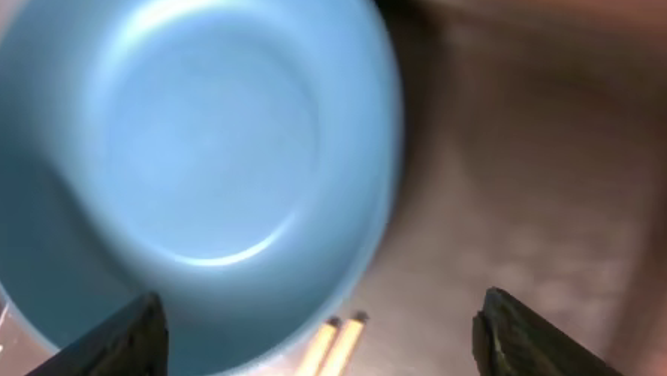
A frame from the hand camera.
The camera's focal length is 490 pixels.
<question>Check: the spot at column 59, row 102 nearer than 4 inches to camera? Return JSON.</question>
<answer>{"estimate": false}</answer>
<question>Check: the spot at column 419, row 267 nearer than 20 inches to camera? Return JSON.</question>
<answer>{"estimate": true}</answer>
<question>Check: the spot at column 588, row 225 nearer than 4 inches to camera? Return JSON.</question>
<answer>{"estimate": false}</answer>
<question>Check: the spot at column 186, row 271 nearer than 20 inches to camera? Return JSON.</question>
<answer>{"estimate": true}</answer>
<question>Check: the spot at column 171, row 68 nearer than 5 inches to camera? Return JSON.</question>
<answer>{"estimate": false}</answer>
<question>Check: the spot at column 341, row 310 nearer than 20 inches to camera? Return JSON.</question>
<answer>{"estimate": true}</answer>
